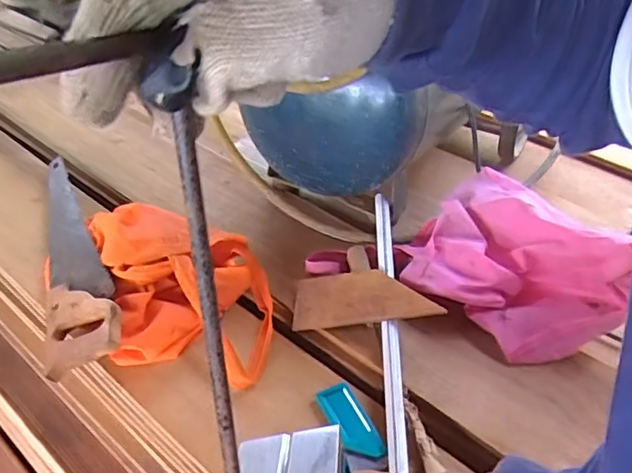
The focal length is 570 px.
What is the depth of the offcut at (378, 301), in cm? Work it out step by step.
Endpoints: (292, 328), (444, 308)
Actual size ≈ 20.0 cm
Size in the image = √((444 - 292)² + (328 - 308)²) = 153 px
Depth = focal length · actual size / size in the image = 570 · 20.0 / 153 = 74.5 cm
